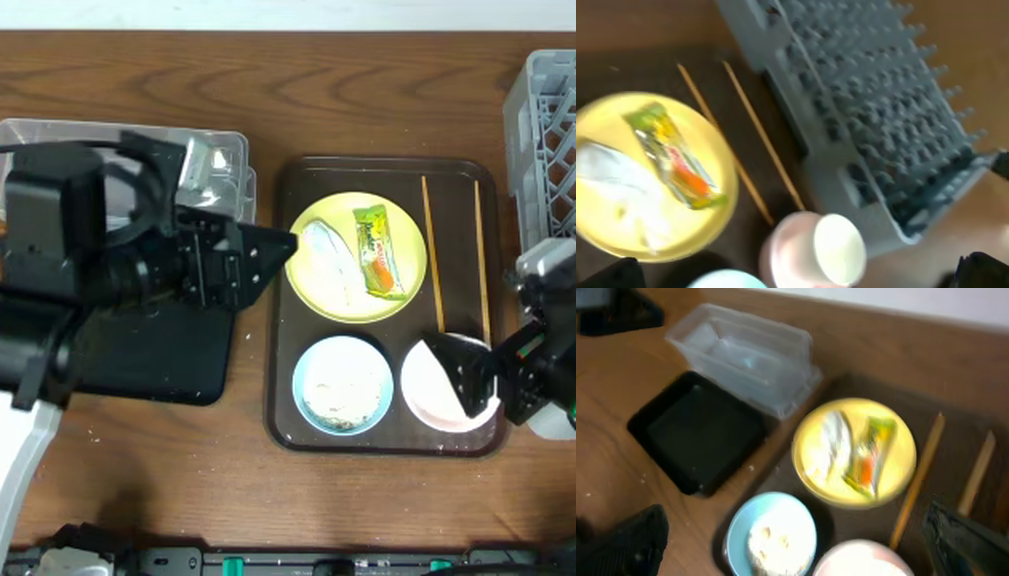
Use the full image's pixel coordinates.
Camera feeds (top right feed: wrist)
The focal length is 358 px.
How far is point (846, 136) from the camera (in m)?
0.470
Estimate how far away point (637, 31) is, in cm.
45.1
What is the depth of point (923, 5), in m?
0.864
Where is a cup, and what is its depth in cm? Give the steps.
Pixel: (837, 248)
Endpoints: (782, 249), (865, 249)
Apparent span = 865 − 782 = 83 px
Physical span ≈ 10.0 cm
Depth = focal length × physical span ÷ apparent span = 358 × 10.0 ÷ 83 = 43.1 cm
